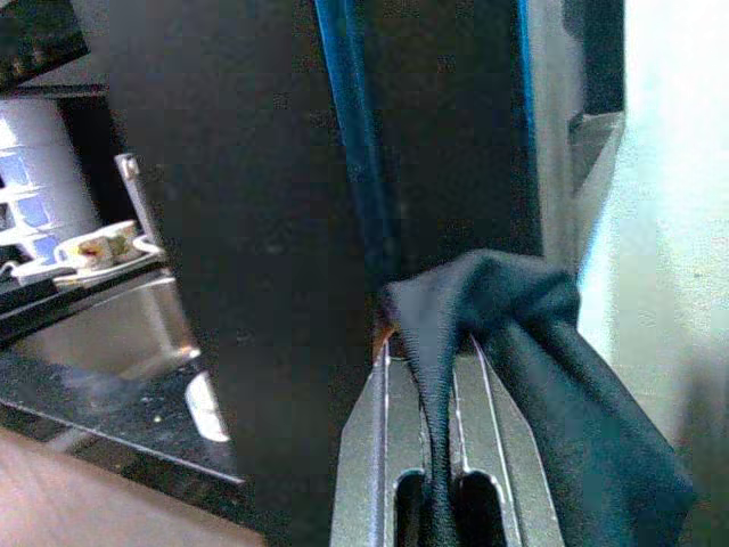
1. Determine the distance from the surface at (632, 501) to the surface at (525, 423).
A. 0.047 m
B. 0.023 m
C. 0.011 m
A.
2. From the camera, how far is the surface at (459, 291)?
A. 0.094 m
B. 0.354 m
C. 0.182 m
A.
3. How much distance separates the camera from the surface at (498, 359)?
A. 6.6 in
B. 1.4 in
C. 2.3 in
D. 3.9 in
D.
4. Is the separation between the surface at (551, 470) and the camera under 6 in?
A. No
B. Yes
B.
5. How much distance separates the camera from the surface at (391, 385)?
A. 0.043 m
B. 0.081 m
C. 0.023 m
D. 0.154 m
B.
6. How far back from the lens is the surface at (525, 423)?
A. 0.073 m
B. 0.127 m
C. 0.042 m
A.
